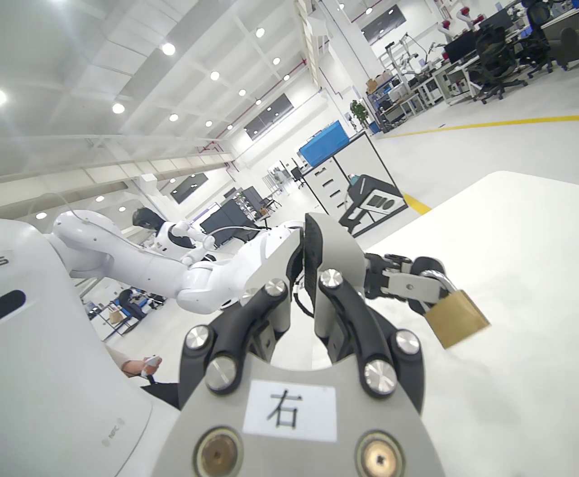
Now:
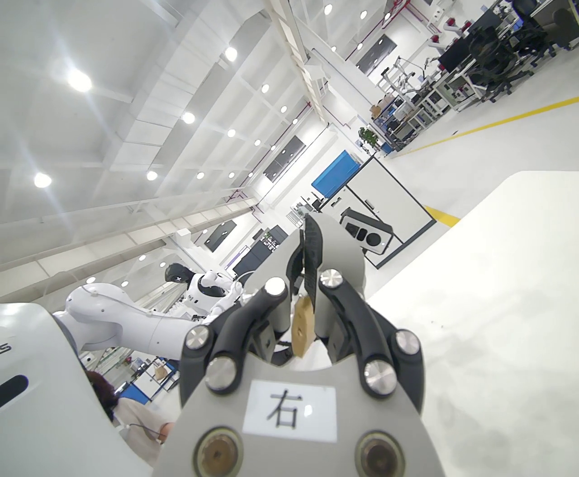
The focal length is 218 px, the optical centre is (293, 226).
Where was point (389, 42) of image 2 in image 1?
[399, 15]
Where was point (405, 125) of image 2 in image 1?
[397, 108]
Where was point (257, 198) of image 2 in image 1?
[234, 154]
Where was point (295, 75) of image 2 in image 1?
[295, 25]
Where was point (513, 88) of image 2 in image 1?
[505, 94]
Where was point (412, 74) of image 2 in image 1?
[415, 55]
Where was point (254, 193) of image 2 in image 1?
[231, 148]
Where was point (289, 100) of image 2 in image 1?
[283, 52]
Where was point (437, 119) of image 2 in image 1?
[428, 108]
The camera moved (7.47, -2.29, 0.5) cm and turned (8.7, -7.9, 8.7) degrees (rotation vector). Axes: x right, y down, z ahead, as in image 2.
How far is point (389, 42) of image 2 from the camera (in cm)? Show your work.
In image 1: (399, 15)
Lens distortion: too large to triangulate
Estimated depth ≈ 608.9 cm
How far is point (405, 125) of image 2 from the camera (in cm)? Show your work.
In image 1: (397, 108)
Lens distortion: small
With the camera's turn undone = (397, 108) rotated by (-8.7, 7.9, -8.7) degrees = (410, 125)
Shift in x = 410 − 405 = 5 px, too small to triangulate
Estimated depth ≈ 579.2 cm
